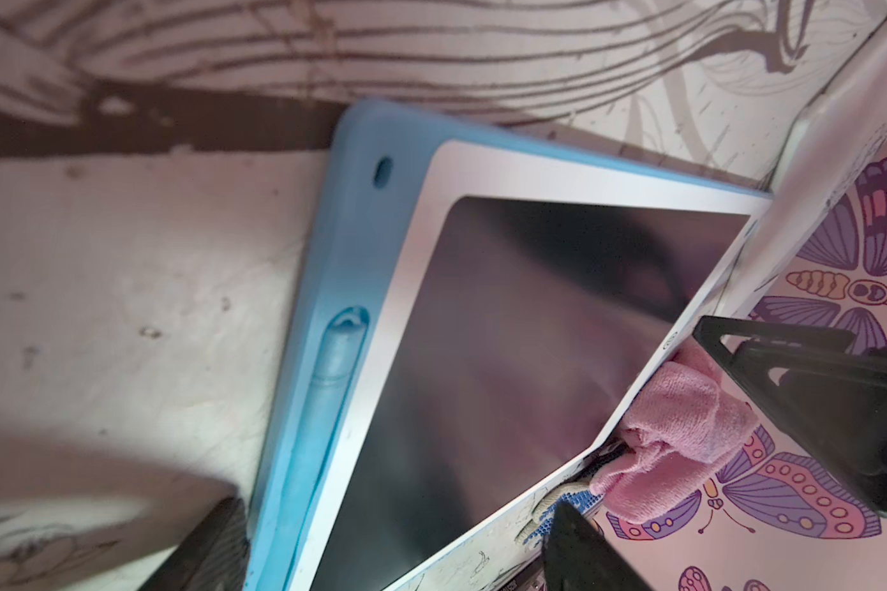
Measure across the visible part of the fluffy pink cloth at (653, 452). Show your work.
True span ≈ 12.1 cm
Opposite edges: (603, 503), (720, 387)
Span in pixels = √((720 − 603)² + (503 − 387)²) = 165 px
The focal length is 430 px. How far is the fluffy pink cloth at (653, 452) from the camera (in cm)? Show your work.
Depth = focal length × true span / span in pixels = 430 × 12.1 / 165 = 31.5 cm
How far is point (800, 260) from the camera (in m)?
0.50
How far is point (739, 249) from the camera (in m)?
0.26
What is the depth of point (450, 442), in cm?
13.8
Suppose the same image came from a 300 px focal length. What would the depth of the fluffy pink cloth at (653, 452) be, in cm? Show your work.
Depth = focal length × true span / span in pixels = 300 × 12.1 / 165 = 22.0 cm
